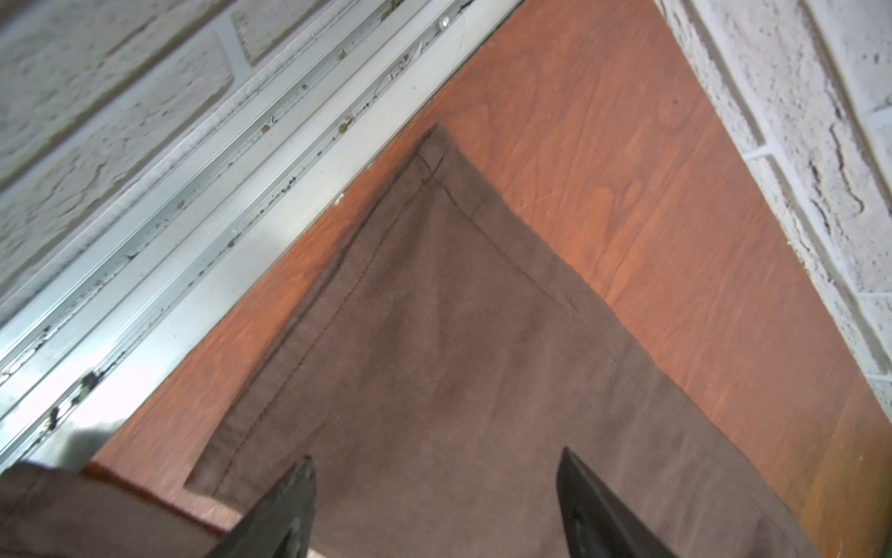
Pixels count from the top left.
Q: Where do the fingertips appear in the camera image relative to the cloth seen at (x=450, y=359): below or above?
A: below
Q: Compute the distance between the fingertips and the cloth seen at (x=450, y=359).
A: approximately 9.8 cm
